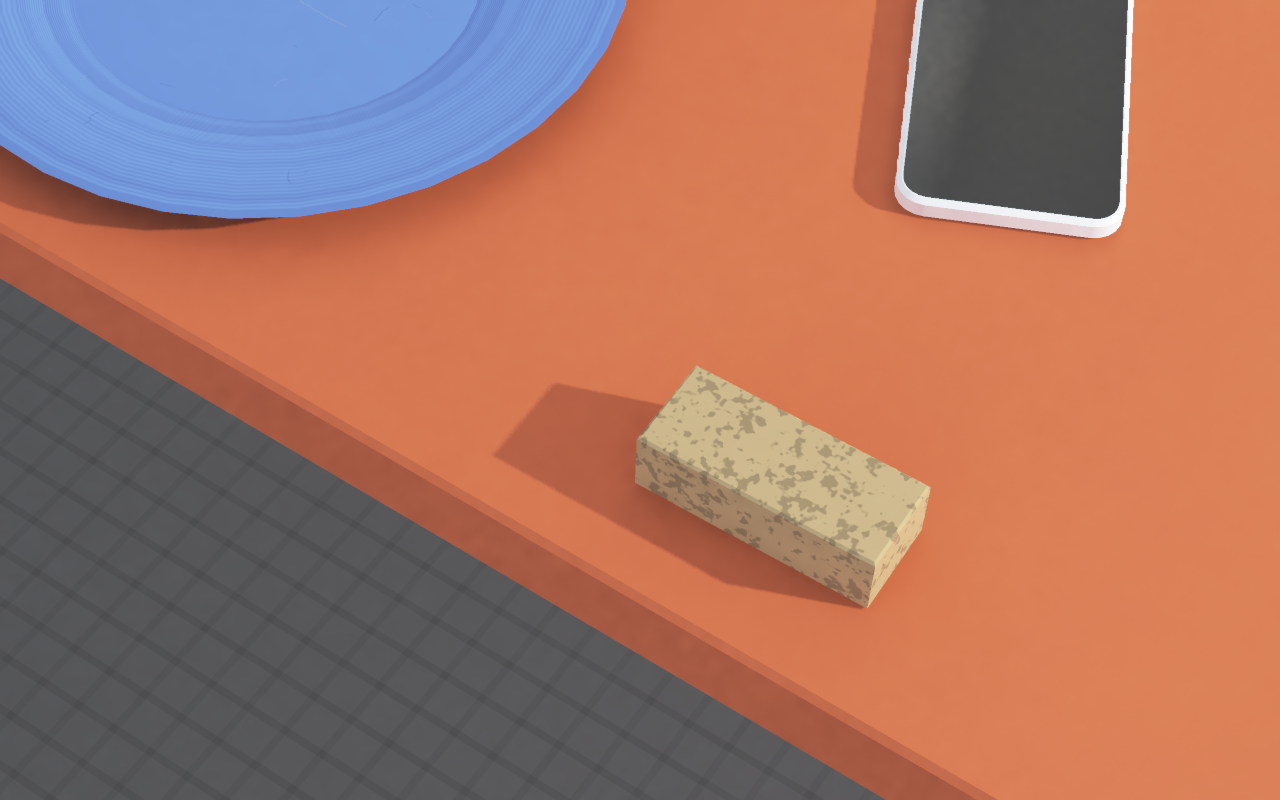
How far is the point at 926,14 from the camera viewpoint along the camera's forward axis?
30.41 inches

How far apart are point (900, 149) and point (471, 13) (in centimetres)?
14.7

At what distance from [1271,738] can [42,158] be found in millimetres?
391

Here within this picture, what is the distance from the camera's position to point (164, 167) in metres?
0.719

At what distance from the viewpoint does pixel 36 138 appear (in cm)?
72.3

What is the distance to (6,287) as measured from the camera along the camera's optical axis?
1.885 m

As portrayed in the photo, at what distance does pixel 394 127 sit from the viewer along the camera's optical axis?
0.734 metres

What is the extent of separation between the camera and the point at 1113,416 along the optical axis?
687 millimetres

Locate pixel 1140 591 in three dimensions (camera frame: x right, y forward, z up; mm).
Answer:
(136, 652, -52)

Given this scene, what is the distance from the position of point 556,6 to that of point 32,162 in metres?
0.172

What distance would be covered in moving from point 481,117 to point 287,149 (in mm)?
60

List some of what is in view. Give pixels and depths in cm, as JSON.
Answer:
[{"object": "box", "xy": [781, 485], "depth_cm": 64.3}]

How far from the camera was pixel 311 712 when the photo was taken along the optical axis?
1.665m

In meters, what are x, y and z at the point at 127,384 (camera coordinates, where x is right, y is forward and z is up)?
(-0.392, 1.831, 0.012)

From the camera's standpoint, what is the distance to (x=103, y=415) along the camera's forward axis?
1813 mm

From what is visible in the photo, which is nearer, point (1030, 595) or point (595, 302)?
point (1030, 595)

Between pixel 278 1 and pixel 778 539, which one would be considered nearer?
pixel 778 539

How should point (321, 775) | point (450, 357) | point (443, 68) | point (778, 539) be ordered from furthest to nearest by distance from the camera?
1. point (321, 775)
2. point (443, 68)
3. point (450, 357)
4. point (778, 539)
